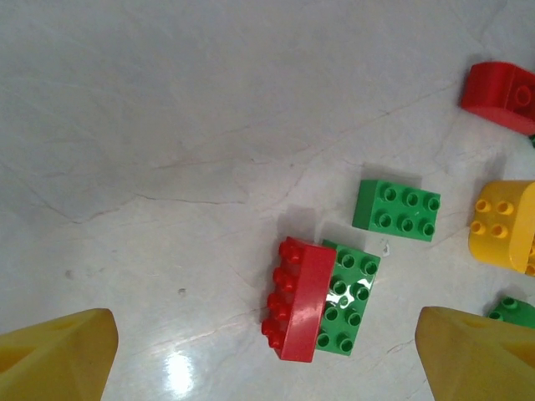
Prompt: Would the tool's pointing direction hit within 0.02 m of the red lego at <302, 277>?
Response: No.

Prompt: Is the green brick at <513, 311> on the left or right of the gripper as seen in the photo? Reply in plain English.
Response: The green brick at <513, 311>? right.

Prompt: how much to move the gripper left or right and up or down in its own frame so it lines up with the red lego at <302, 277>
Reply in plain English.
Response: The sideways and vertical offset from the gripper's axis to the red lego at <302, 277> is 0.020 m to the right and 0.041 m down.

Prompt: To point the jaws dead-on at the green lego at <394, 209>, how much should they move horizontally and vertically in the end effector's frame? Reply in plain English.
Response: Shift 0.081 m to the right and 0.020 m down.

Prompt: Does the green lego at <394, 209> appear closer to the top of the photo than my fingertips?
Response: Yes.

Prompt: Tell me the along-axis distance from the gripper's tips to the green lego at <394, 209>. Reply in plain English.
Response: 0.110 m along the approach axis.

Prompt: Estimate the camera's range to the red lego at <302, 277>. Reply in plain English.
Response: Its depth is about 0.175 m.

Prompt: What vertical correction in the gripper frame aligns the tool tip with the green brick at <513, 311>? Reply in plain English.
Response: It's 0.106 m down.

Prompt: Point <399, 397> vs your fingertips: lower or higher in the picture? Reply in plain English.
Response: In the picture, point <399, 397> appears lower than the fingertips.

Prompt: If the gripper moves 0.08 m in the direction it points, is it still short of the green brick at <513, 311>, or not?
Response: Yes.

